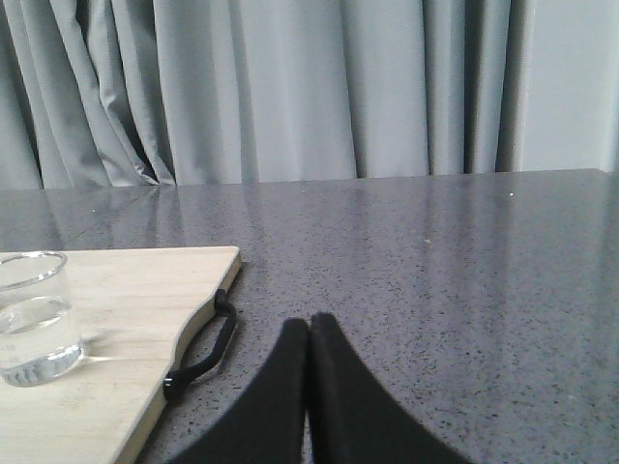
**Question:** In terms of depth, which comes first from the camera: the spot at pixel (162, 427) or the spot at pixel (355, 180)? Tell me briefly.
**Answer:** the spot at pixel (162, 427)

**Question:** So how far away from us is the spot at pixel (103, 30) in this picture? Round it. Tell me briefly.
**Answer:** 68 centimetres from the camera.

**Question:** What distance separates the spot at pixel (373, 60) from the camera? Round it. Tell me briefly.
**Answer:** 69 centimetres.

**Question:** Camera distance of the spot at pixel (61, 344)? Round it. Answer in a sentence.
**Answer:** I'd estimate 27 centimetres.

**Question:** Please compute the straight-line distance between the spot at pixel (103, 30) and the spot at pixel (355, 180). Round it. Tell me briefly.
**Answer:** ~42 centimetres

